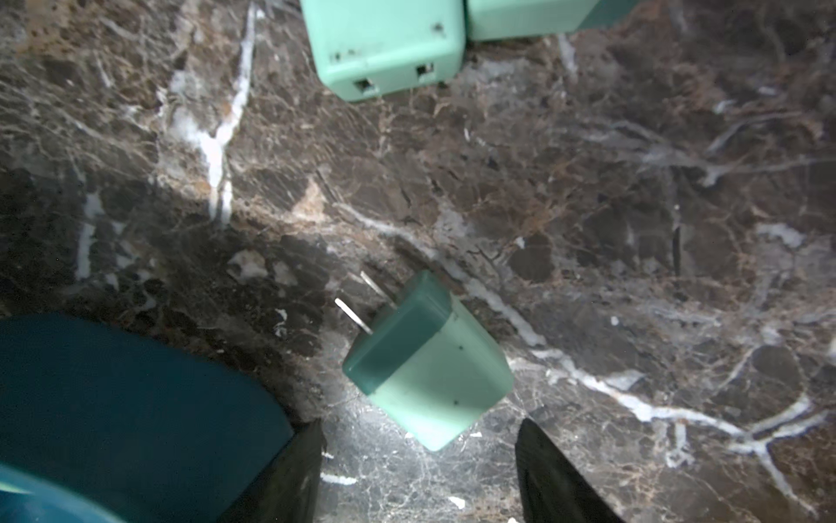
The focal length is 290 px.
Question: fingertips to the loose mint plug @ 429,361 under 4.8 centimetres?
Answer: Yep

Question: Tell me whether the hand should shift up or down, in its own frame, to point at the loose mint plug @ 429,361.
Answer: Up

